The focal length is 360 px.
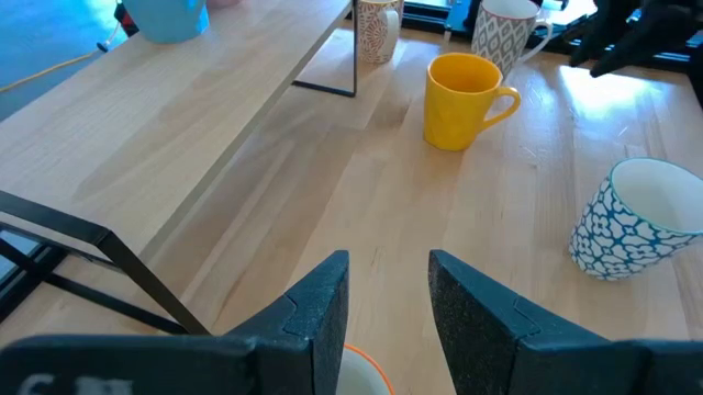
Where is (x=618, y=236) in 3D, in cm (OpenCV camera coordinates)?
(23.2, 3.1, 30.8)

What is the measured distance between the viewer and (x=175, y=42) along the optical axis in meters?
0.373

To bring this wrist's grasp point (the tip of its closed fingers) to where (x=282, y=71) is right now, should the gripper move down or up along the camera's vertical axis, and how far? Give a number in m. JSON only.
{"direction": "up", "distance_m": 0.142}

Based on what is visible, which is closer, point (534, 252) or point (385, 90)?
point (534, 252)

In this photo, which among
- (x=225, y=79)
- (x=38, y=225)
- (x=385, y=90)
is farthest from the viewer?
(x=385, y=90)

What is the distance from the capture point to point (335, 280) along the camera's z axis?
0.082 m

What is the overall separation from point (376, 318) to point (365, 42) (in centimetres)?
44.7

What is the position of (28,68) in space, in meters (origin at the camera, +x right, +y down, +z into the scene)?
(-2.033, -0.828, 2.193)

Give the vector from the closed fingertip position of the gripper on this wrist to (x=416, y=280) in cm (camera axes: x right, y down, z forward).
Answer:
(5.4, 6.2, 25.6)

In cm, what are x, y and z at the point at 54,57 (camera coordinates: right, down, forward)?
(-193.9, -93.0, 227.1)

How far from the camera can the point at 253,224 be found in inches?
16.06

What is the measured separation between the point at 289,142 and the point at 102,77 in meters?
0.222

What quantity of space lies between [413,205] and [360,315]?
14.8cm

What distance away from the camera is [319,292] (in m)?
0.075

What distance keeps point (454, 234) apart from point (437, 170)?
3.88 inches

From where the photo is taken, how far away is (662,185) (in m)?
0.323

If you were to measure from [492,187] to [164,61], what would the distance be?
0.393 m

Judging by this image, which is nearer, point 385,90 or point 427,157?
point 427,157

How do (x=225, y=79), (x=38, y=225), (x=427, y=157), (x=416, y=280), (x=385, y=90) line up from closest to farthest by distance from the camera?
(x=38, y=225) < (x=225, y=79) < (x=416, y=280) < (x=427, y=157) < (x=385, y=90)

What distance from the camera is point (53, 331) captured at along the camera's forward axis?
331 mm

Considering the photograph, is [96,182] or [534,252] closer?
[96,182]

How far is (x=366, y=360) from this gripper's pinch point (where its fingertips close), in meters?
0.137

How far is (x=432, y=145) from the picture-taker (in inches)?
19.27

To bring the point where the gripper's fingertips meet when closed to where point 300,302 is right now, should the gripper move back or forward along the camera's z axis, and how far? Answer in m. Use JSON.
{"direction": "back", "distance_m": 0.039}

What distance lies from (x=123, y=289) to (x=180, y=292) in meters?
0.060

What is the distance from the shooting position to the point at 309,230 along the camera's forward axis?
0.402 meters

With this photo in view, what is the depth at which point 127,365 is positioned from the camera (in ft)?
0.116
